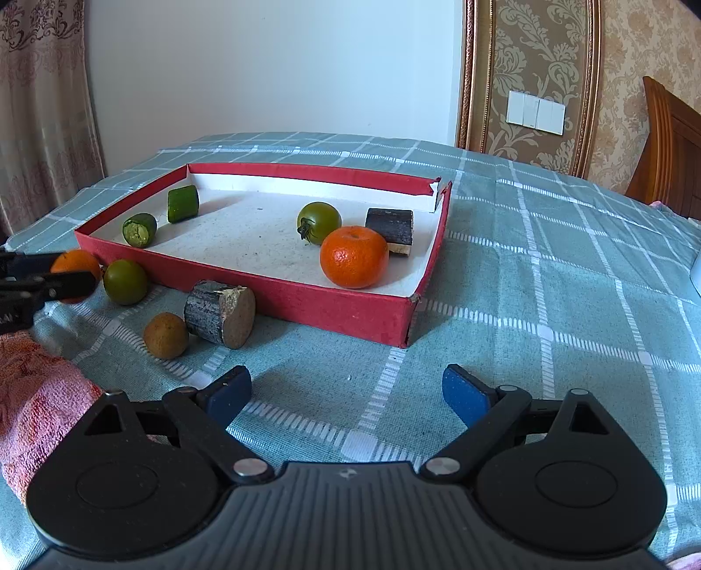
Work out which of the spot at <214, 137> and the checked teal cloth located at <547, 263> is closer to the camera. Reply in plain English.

The checked teal cloth located at <547, 263>, by the look of it.

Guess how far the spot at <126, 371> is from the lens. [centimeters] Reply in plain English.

Depth: 15.3 centimetres.

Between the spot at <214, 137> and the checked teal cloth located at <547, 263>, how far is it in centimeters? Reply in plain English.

I get 75.3 centimetres.

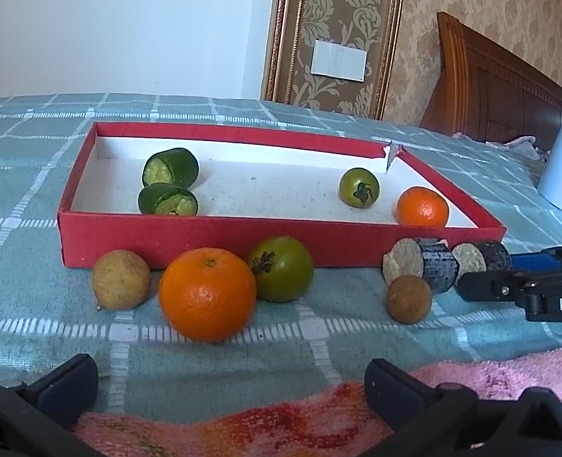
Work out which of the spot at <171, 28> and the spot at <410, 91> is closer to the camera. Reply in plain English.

The spot at <171, 28>, by the look of it.

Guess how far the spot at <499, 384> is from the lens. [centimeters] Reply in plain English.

Depth: 14.4 centimetres.

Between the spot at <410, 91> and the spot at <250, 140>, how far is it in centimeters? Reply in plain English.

I get 102.0 centimetres.

